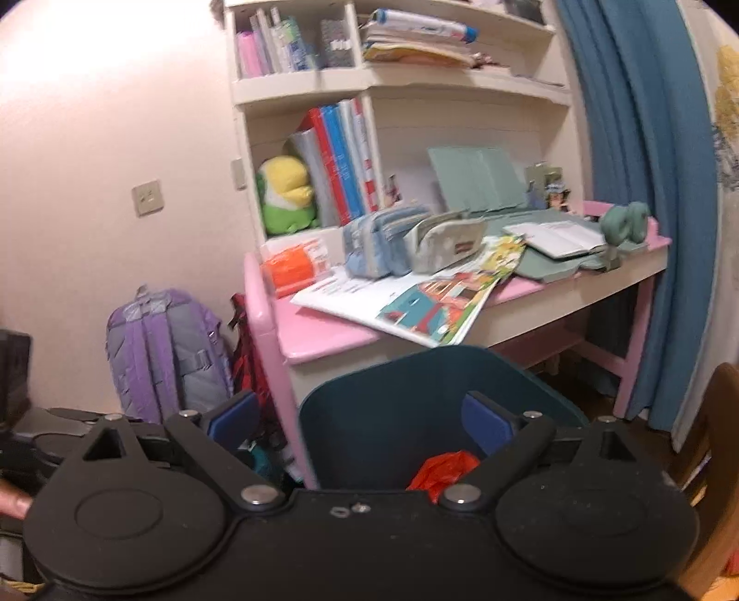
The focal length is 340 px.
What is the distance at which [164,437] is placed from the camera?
79 millimetres

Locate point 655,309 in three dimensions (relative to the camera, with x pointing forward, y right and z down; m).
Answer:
(0.827, 0.960, -0.017)

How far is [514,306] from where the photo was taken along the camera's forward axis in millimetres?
520

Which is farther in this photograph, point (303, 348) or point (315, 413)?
point (303, 348)

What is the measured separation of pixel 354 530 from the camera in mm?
48

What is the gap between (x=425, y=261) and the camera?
0.52 metres

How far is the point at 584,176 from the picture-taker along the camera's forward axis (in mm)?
971

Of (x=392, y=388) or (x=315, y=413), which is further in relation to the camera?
(x=392, y=388)

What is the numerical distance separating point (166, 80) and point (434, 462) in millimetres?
1076

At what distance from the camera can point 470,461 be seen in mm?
366

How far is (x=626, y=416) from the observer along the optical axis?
38.69 inches

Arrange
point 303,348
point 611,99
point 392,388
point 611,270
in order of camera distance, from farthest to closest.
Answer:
point 611,99, point 611,270, point 303,348, point 392,388

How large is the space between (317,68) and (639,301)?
117.1 centimetres

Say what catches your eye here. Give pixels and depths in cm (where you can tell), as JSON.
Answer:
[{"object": "pink desk", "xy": [324, 338], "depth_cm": 44.9}, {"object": "purple backpack", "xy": [166, 352], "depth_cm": 74.2}, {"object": "orange packet", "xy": [291, 268], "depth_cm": 63.3}, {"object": "bin", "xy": [416, 370], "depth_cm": 37.1}, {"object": "blue curtain", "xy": [647, 185]}]

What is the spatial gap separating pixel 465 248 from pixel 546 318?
19.8 cm

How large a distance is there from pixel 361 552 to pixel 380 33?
89.3cm

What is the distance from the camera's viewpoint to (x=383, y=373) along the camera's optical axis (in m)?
0.36

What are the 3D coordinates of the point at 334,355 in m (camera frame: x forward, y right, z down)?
(0.441, -0.037, 0.052)
